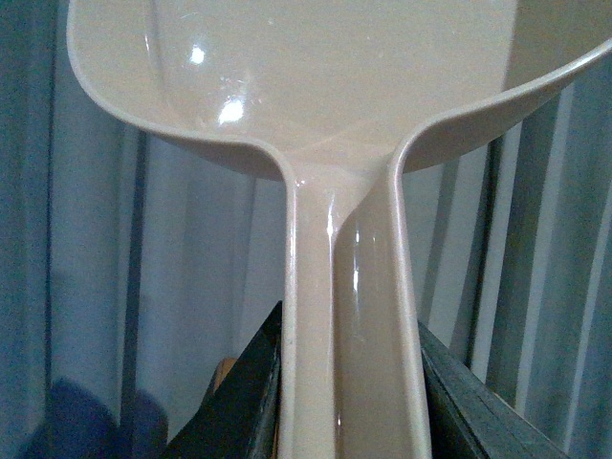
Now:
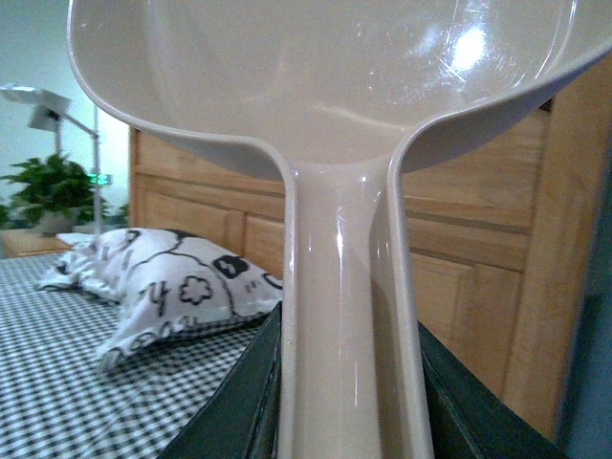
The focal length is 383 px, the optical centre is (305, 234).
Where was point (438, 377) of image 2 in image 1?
on the gripper
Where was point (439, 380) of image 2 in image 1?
on the gripper
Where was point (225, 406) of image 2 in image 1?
on the gripper
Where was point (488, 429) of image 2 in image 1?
on the gripper
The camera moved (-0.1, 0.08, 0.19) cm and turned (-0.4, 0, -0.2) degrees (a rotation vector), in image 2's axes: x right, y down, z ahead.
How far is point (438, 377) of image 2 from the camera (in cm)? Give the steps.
Same point in image 1: it moves with the camera, so can't triangulate
Depth by eye ≈ 7.4 cm
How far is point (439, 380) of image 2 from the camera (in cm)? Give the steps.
Same point in image 1: it moves with the camera, so can't triangulate
Depth by eye ≈ 7.3 cm
